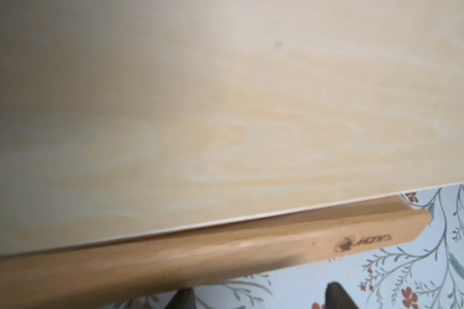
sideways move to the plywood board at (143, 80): 2.6 cm left
